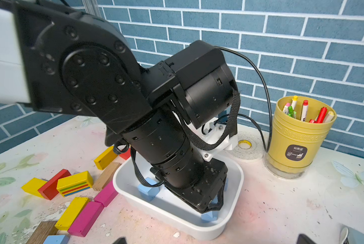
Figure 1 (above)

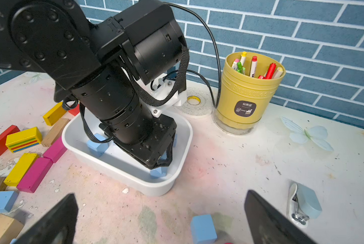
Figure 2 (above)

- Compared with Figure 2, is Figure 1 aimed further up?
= yes
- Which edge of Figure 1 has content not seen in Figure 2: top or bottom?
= top
